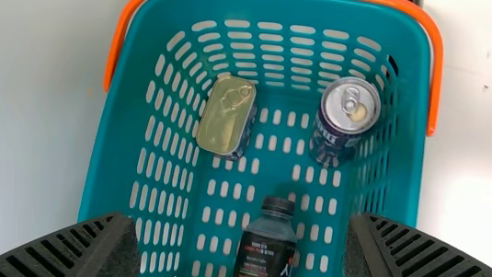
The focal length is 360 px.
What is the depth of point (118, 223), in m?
0.110
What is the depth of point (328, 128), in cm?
33.4
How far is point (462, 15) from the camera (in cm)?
34.8
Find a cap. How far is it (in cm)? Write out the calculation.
Pixel: (272, 203)
Edges: (263, 201), (293, 208)
Size in pixels = sqrt((293 - 263)^2 + (208 - 201)^2) = 31 px
Actual size: about 3.7 cm
Distance from the camera = focal length * actual size / size in pixels = 360 * 3.7 / 31 = 43.0 cm
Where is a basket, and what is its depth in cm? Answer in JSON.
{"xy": [287, 34], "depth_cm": 37.6}
